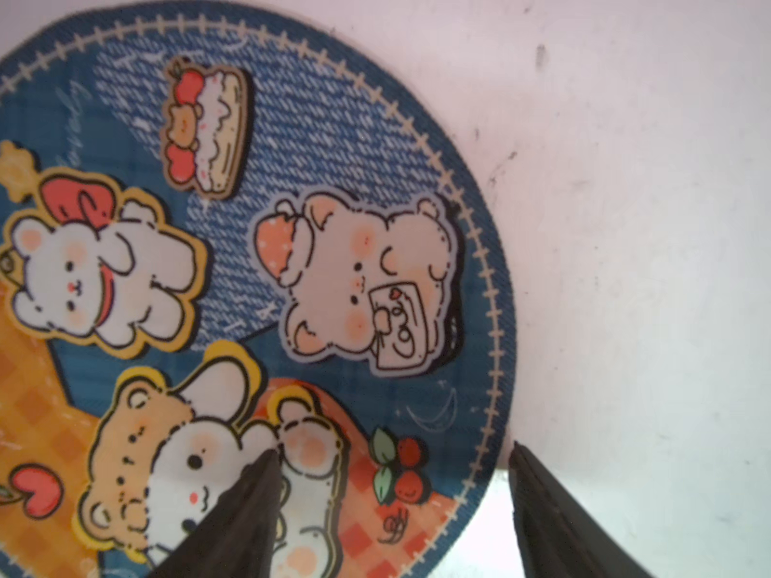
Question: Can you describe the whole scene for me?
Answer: A round, mostly blue item decorated with cute cartoon animals, a slice of cake and cherries lies on a pale surface with a few small dark marks. Its edge has a stitched-looking border, and orange checked patches show in the lower part of the design. Two dark gripper fingers reach in from the bottom of the view.

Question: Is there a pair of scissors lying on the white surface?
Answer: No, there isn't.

Question: So is the blue coaster at [229, 300] left of the fingers, or right of them? Reply in plain English.
Answer: Should be left.

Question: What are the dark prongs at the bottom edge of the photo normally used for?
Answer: Gripping and picking things up

